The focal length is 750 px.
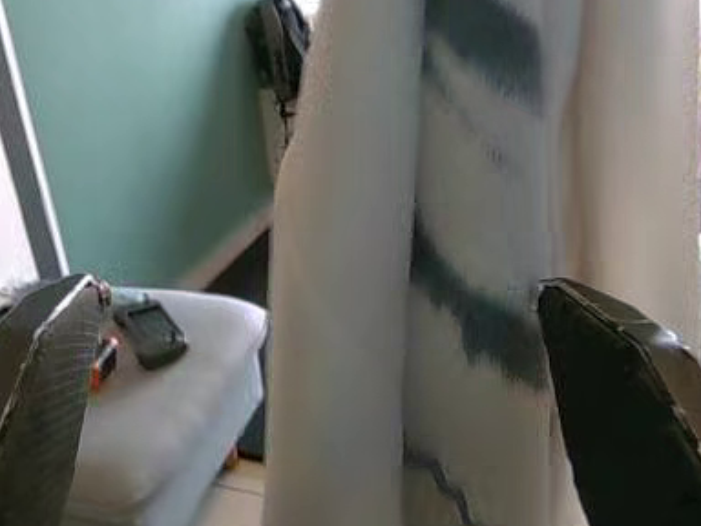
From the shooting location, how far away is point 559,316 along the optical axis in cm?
10.5

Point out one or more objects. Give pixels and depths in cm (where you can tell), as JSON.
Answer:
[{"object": "grey cushioned stool", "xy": [165, 386]}, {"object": "cloth", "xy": [510, 220], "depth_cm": 11.9}]

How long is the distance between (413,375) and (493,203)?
30mm

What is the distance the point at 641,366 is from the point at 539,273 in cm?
2.8

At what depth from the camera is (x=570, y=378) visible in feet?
0.335

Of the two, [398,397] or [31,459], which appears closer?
[31,459]

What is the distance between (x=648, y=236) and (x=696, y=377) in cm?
5.0

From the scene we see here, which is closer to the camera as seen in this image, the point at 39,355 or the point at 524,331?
the point at 39,355

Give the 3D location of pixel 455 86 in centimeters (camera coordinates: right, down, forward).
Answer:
(1.5, -2.5, 10.5)

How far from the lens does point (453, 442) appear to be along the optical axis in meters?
0.116

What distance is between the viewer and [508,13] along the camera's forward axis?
0.109 m

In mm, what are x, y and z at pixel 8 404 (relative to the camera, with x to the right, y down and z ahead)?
(-35, 14, 73)

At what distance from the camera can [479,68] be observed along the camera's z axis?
0.107 m

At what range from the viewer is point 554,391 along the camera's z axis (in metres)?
0.108

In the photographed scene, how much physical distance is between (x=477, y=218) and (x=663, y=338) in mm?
32

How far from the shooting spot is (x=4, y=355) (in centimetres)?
7.9

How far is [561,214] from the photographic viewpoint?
117mm
